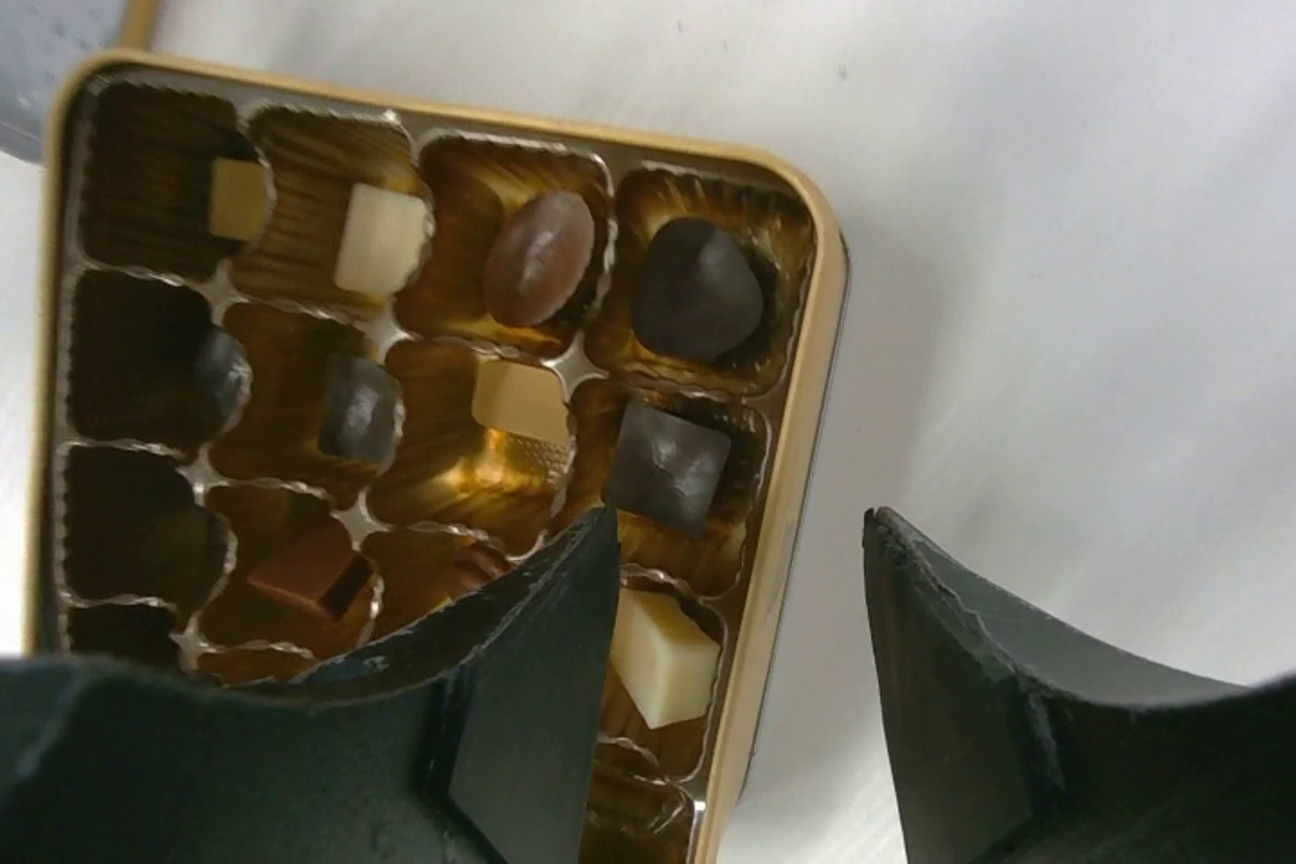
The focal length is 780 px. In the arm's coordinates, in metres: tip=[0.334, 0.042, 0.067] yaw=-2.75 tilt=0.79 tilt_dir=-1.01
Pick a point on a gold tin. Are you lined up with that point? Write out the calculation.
Gold tin: at (137, 571)
Where the gripper would land if it went straight down: (746, 512)
Error right in the image ≈ -0.167 m
Error up in the image ≈ -0.025 m
Image right, in the arm's axes = (cos(yaw), sin(yaw)) = (cos(-2.75), sin(-2.75)) = (-0.924, -0.382)
Image up, in the arm's axes = (-sin(yaw), cos(yaw)) = (0.382, -0.924)
Move = error right * image right + error up * image up = -0.167 * (-0.924, -0.382) + (-0.025) * (0.382, -0.924) = (0.145, 0.087) m
New position = tip + move = (0.334, 0.042) + (0.145, 0.087) = (0.479, 0.129) m
Length of the move = sqrt(0.145^2 + 0.087^2) = 0.169 m
Lined up (within 0.02 m)? 0.169 >= 0.02, so no
